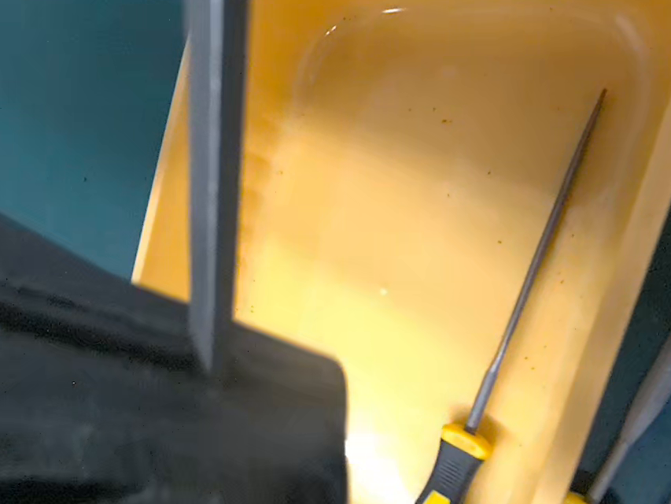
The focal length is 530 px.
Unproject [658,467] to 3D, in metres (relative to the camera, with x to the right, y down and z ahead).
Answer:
(0.093, 0.062, 0.193)

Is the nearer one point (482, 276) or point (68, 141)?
point (482, 276)

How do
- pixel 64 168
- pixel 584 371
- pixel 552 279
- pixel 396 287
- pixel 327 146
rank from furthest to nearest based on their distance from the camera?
pixel 64 168
pixel 327 146
pixel 396 287
pixel 552 279
pixel 584 371

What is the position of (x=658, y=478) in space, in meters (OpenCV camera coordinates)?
(0.093, 0.065, 0.193)

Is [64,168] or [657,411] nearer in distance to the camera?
[657,411]

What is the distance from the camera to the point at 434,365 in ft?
0.735

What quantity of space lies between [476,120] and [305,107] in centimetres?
7.6

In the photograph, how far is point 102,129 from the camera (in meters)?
0.339

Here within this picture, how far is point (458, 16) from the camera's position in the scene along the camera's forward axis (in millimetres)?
244

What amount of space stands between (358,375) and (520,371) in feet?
0.193

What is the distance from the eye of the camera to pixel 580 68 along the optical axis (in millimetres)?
222

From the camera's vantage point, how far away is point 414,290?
0.232m

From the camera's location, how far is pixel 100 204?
331 mm

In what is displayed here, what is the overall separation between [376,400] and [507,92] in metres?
0.120

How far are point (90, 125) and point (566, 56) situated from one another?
0.274m

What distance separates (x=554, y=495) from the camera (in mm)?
153

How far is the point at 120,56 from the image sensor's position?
339 millimetres

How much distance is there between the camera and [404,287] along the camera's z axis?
0.233m

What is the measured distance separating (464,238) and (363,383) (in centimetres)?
6.7

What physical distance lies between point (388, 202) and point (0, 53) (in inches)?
15.17

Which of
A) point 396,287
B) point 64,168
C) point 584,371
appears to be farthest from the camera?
point 64,168

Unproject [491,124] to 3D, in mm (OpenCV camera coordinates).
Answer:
(54, -43, 231)

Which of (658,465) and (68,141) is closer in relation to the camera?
(658,465)
